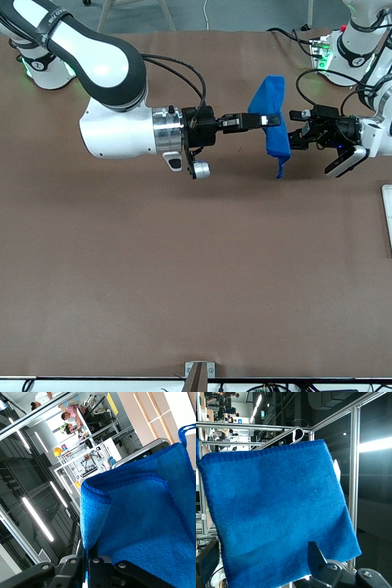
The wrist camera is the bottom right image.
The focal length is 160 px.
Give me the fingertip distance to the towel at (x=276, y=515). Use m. Around 0.041 metres
